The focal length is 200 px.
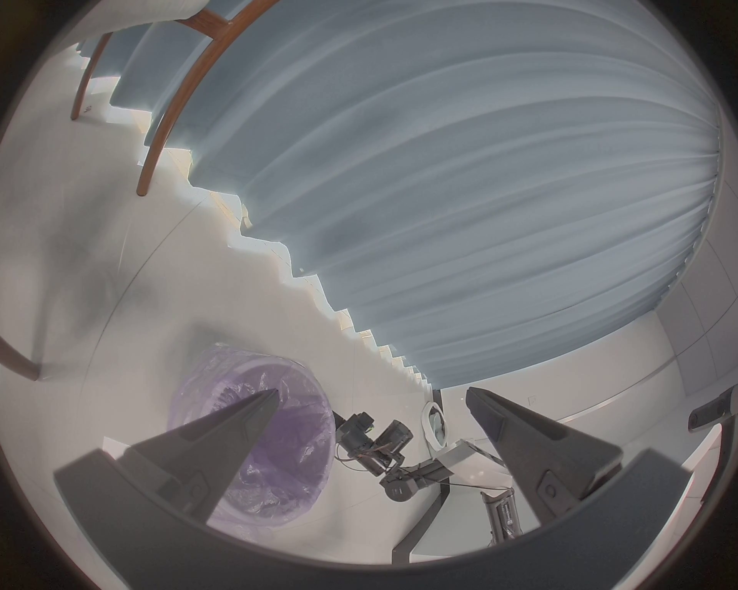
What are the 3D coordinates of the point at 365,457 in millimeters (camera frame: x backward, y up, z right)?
(-331, -324, -6)

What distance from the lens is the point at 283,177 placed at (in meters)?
0.404

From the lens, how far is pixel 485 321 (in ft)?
2.860

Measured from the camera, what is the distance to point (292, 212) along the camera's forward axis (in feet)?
1.622

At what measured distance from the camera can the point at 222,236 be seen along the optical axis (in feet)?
1.549

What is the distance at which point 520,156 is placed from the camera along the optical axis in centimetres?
34.3

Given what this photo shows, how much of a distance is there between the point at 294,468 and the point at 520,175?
0.755m

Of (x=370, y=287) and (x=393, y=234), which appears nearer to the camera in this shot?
(x=393, y=234)

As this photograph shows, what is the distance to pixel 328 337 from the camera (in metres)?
0.782

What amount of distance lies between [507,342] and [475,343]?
214mm

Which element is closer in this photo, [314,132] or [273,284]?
[314,132]

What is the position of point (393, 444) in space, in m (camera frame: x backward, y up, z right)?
(-0.333, -0.291, 0.048)

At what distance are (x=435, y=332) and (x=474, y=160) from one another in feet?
2.525

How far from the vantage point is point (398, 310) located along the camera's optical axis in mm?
808

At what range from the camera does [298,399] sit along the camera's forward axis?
284 millimetres

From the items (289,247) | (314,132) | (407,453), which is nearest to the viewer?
(314,132)

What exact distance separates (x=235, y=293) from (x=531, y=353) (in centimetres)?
178.3

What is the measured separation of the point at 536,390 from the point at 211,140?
2.508m

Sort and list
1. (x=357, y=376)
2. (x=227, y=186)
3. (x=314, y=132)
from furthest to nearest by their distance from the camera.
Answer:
(x=357, y=376) → (x=227, y=186) → (x=314, y=132)

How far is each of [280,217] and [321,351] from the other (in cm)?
48.5

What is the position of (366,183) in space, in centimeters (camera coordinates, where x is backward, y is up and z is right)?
(-45.0, 27.5, -0.5)

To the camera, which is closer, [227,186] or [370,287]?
[227,186]

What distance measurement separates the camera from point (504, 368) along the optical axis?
1.423 metres
